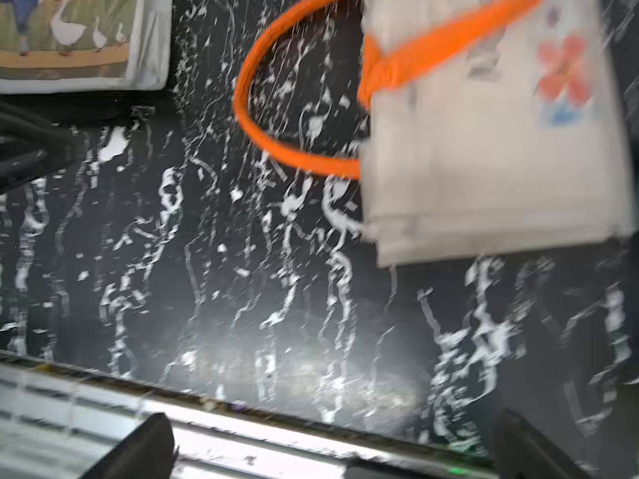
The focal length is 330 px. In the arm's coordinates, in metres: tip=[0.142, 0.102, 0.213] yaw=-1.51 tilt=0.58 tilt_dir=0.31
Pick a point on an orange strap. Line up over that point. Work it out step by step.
Orange strap: at (443, 42)
Spot straight below the gripper: (374, 324)
Offset right in the picture ≈ 0.050 m
Offset up in the picture ≈ 0.178 m
Picture right, in the arm's axes = (cos(yaw), sin(yaw)) = (cos(-1.51), sin(-1.51)) = (0.061, -0.998)
Picture up, in the arm's axes = (-sin(yaw), cos(yaw)) = (0.998, 0.061)
Move = offset right · picture right + offset up · picture up = 0.050 · (0.061, -0.998) + 0.178 · (0.998, 0.061) = (0.181, -0.039) m
New position = tip + move = (0.142, 0.102) + (0.181, -0.039) = (0.323, 0.063) m
Distance to move = √(0.181² + (-0.039)²) = 0.185 m
Lined up before moving (within 0.02 m)? 0.185 ≥ 0.02, so no
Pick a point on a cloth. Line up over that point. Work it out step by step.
Cloth: at (495, 153)
Spot straight below the gripper: (374, 324)
Offset right in the picture ≈ 0.085 m
Offset up in the picture ≈ 0.118 m
Picture right, in the arm's axes = (cos(yaw), sin(yaw)) = (cos(-1.51), sin(-1.51)) = (0.061, -0.998)
Picture up, in the arm's axes = (-sin(yaw), cos(yaw)) = (0.998, 0.061)
Move = offset right · picture right + offset up · picture up = 0.085 · (0.061, -0.998) + 0.118 · (0.998, 0.061) = (0.123, -0.078) m
New position = tip + move = (0.142, 0.102) + (0.123, -0.078) = (0.265, 0.024) m
Distance to move = √(0.123² + (-0.078)²) = 0.146 m
Lined up before moving (within 0.02 m)? 0.146 ≥ 0.02, so no
